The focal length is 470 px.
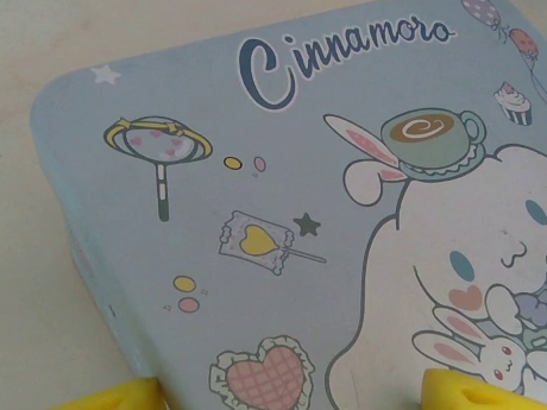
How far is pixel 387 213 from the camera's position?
0.115 metres

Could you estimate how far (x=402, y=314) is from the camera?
0.103m

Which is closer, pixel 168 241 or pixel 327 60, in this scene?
pixel 168 241

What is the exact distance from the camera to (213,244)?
9.8 centimetres

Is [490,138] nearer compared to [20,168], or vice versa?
[490,138]

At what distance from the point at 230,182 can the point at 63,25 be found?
0.146 m

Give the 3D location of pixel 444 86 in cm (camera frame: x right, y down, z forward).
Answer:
(5.2, -3.6, 14.2)

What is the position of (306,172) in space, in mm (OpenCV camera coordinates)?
(8, -8, 113)

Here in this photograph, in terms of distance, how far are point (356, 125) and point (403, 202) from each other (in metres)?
0.024

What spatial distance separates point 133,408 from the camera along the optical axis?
77mm

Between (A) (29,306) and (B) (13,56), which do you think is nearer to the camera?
(A) (29,306)

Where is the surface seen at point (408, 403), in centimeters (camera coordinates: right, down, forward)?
(2.8, 4.1, 9.3)

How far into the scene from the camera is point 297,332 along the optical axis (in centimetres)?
9.4

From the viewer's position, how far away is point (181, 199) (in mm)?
101

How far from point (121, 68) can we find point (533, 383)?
122 millimetres

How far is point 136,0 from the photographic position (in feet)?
0.736

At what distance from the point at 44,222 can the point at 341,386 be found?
0.120 meters

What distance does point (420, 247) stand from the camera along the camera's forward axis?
0.370ft

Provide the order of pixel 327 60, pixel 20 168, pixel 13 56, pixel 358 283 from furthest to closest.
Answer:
pixel 13 56 > pixel 20 168 > pixel 327 60 > pixel 358 283

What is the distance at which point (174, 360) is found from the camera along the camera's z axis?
85 millimetres

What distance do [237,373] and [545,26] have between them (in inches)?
13.75

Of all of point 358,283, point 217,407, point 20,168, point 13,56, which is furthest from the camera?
point 13,56

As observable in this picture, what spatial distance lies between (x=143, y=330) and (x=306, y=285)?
0.034 meters
